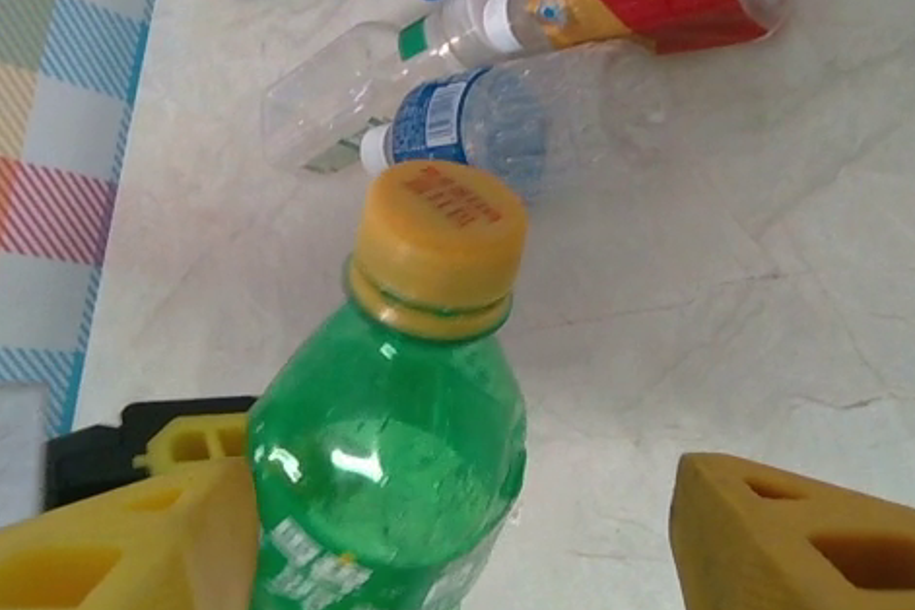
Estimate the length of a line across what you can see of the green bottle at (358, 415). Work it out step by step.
Real size ~ 5.5 cm
Edges: (252, 413), (524, 420)
Size in the image = sqrt((524 - 252)**2 + (420 - 413)**2) = 272 px
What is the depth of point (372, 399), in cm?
13.7
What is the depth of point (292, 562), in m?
0.150
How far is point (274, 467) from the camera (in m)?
0.144
